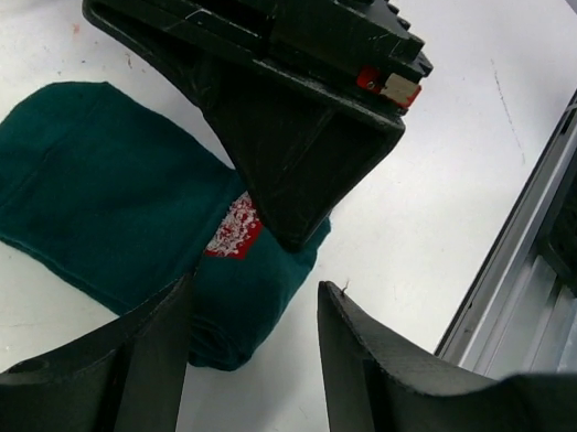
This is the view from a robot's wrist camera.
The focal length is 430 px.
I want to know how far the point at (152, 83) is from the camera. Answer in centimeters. 21.8 cm from the camera.
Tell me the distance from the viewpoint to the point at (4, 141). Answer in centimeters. Maybe 16.7 cm.
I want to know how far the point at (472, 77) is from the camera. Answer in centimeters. Depth: 36.5 cm.
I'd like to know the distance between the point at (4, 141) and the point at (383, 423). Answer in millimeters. That's roughly 175 mm.
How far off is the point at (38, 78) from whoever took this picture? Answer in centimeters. Its depth is about 19.1 cm.
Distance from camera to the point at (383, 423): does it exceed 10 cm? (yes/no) No.
